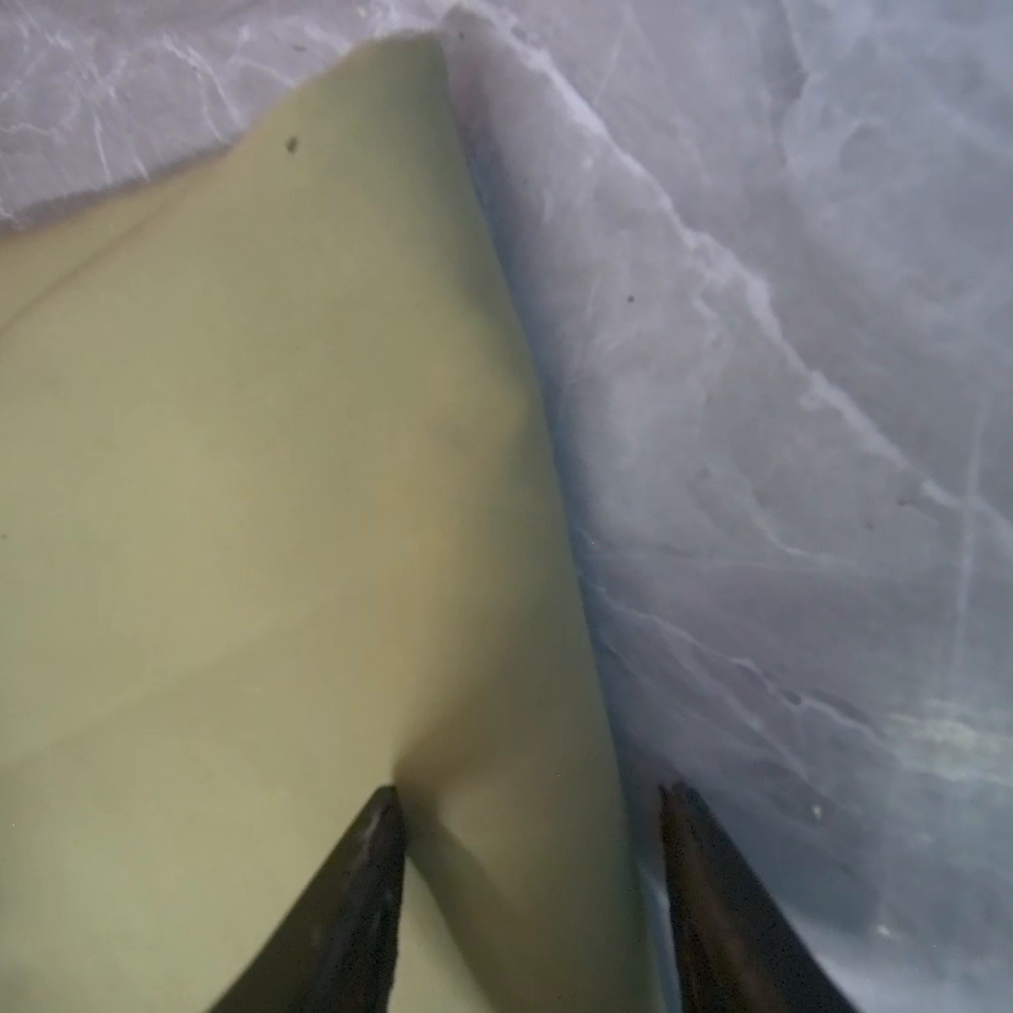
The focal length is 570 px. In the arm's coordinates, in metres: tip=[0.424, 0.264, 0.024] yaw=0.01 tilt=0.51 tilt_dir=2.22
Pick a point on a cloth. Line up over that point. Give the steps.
Cloth: pixel (181, 525)
Going straight down, the gripper lands at: (555, 784)
Error right in the image ~ -0.069 m
Error up in the image ~ 0.044 m
Image right, in the arm's axes = (cos(yaw), sin(yaw)) = (cos(0.01), sin(0.01)) = (1.000, 0.010)
Image up, in the arm's axes = (-sin(yaw), cos(yaw)) = (-0.010, 1.000)
Move = error right * image right + error up * image up = -0.069 * (1.000, 0.010) + 0.044 * (-0.010, 1.000) = (-0.069, 0.043) m
New position = tip + move = (0.424, 0.264) + (-0.069, 0.043) = (0.355, 0.307) m
Length of the move = sqrt((-0.069)**2 + 0.043**2) = 0.081 m
Lined up before moving (within 0.02 m)? 0.081 >= 0.02, so no
